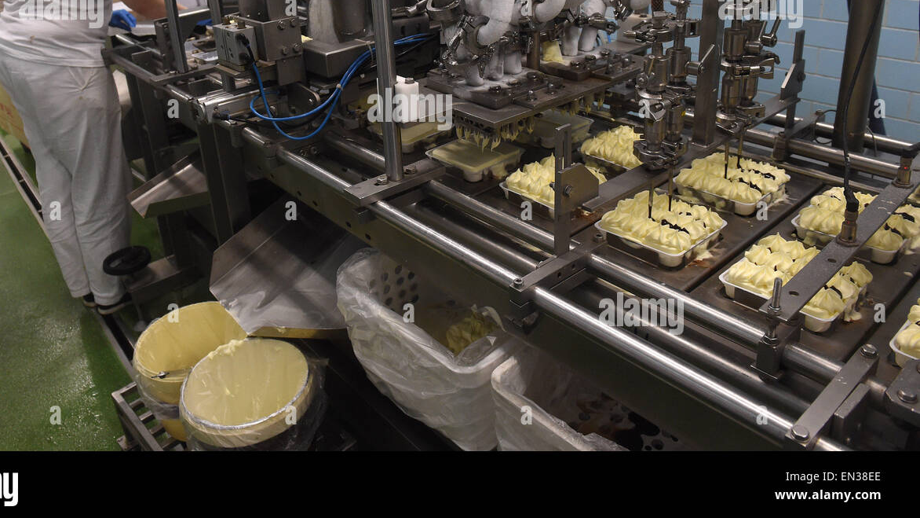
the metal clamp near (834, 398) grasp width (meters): 0.06
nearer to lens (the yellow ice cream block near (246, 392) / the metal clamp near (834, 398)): metal clamp
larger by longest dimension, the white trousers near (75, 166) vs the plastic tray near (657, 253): white trousers
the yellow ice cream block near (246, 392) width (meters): 0.35
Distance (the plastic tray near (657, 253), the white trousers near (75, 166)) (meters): 2.05
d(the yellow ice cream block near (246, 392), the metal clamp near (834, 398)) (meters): 1.44
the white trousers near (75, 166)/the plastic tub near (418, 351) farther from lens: white trousers
